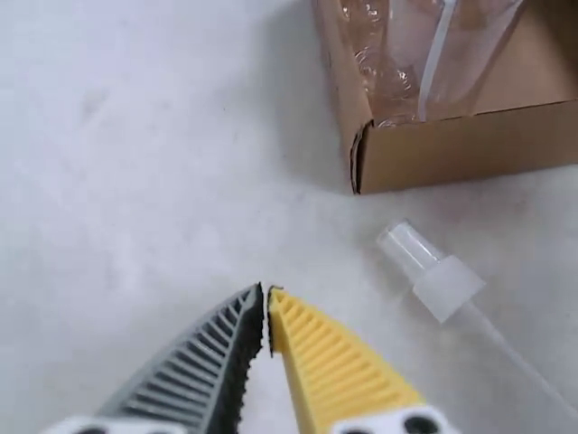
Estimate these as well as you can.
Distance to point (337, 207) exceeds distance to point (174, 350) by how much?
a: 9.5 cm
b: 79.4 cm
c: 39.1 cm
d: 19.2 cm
a: 9.5 cm

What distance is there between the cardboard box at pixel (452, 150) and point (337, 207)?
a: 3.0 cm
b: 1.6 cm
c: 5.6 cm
c: 5.6 cm

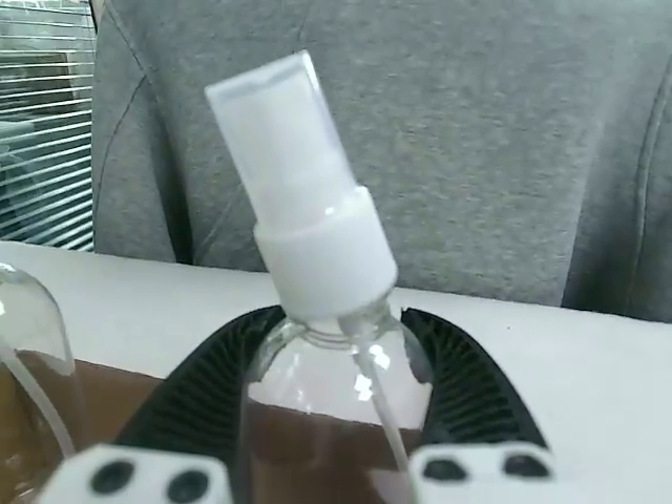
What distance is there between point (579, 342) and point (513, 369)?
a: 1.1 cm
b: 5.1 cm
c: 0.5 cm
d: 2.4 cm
b: 5.1 cm

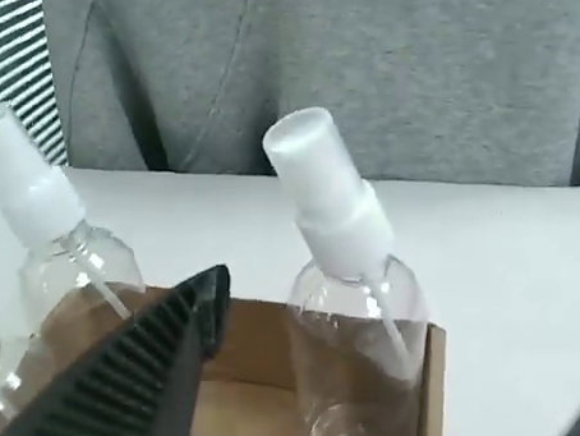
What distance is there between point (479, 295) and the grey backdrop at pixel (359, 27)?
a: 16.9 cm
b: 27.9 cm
a: 16.9 cm

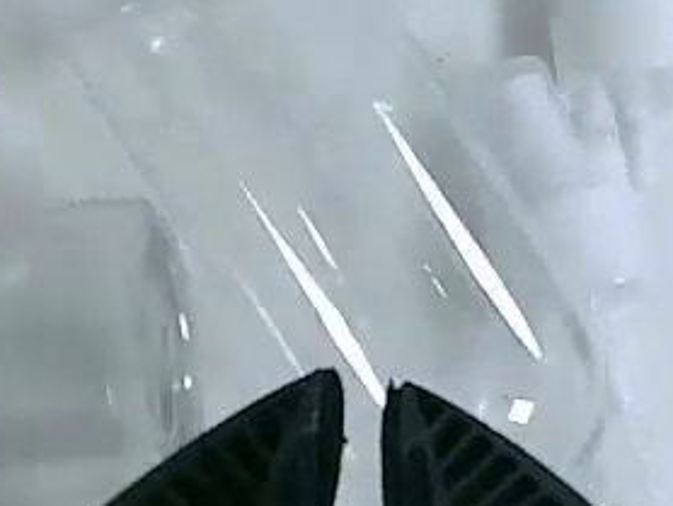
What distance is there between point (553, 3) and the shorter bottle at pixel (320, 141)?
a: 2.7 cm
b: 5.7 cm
b: 5.7 cm

